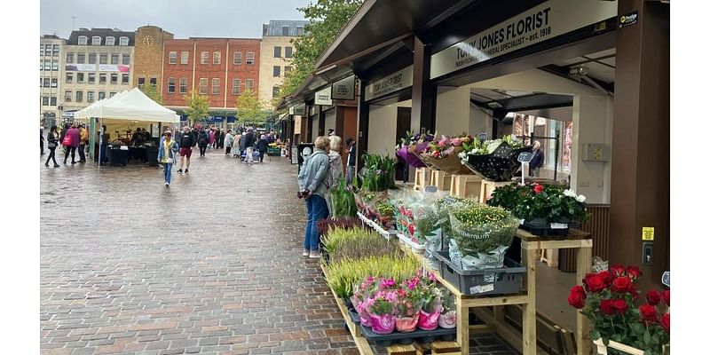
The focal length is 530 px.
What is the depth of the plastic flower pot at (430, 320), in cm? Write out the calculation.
Endpoints: (418, 320), (438, 320)
True size ≈ 13.6 cm
Apparent size = 438 - 418 = 20 px
Distance = focal length · true size / apparent size = 530 · 13.6 / 20 = 360.4 cm
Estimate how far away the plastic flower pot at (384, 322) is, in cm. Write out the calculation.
Endpoints: (371, 324), (395, 324)
True size ≈ 15.7 cm
Apparent size = 395 - 371 = 24 px
Distance = focal length · true size / apparent size = 530 · 15.7 / 24 = 346.7 cm
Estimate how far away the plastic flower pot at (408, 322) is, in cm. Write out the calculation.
Endpoints: (395, 321), (418, 321)
True size ≈ 14.9 cm
Apparent size = 418 - 395 = 23 px
Distance = focal length · true size / apparent size = 530 · 14.9 / 23 = 343.3 cm
